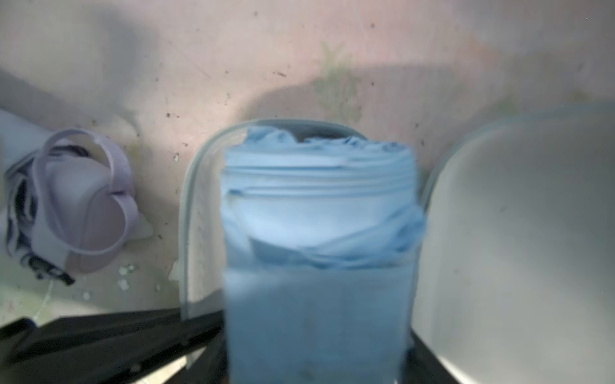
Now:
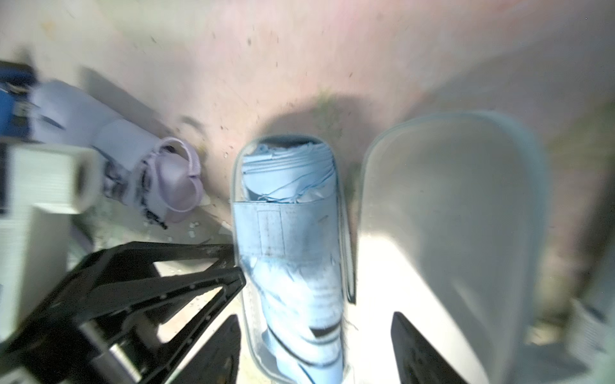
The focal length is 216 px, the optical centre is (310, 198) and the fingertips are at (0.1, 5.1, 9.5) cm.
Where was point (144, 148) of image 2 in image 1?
[24, 151]
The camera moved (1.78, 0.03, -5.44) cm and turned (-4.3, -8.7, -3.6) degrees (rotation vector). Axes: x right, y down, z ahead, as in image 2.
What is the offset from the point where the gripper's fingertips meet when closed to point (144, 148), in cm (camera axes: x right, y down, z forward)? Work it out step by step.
Same point in image 1: (24, 151)
Lens distortion: small
Corrected for the turn = (24, 151) rotated by (4.3, 8.7, 3.6) degrees = (99, 128)
Parallax in x = 99 − 144 = -45 px
Pixels from centre = 99 − 310 = -211 px
Depth = (focal length × move right − pixels from centre × move ahead) / parallax = (216 × 1.78 − (-211) × (-5.44)) / (-45) = (384.48 − 1147.84) / (-45) = -763.36 / (-45) = 17.0 cm
Right of the camera ≈ -13.0 cm
Down from the camera ≈ -3.7 cm
Offset = (right, down, depth) − fingertips = (-13.0, -3.7, 17.0) − (0.1, 5.1, 9.5) = (-13.1, -8.8, 7.5) cm
Is that point where the fingertips would close? no
